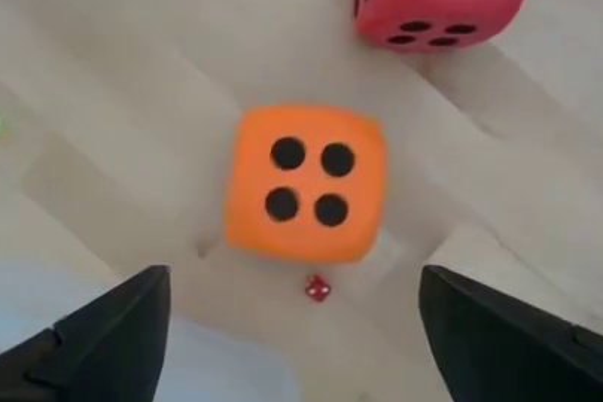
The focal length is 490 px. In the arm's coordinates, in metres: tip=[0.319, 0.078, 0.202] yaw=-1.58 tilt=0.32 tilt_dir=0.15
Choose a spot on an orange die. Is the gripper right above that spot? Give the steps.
Orange die: pixel (308, 174)
Spot straight below the gripper: (291, 228)
Gap right in the image ≈ 0.009 m
Gap up in the image ≈ 0.027 m
Image right, in the arm's axes = (cos(yaw), sin(yaw)) = (cos(-1.58), sin(-1.58)) = (-0.009, -1.000)
Image up, in the arm's axes = (-sin(yaw), cos(yaw)) = (1.000, -0.009)
Move = gap right × image right + gap up × image up = 0.009 × (-0.009, -1.000) + 0.027 × (1.000, -0.009) = (0.027, -0.009) m
Goal = tip + move = (0.319, 0.078) + (0.027, -0.009) = (0.346, 0.069) m
Distance to move = √(0.027² + (-0.009)²) = 0.028 m
Lined up (within 0.02 m)? 0.028 ≥ 0.02, so no
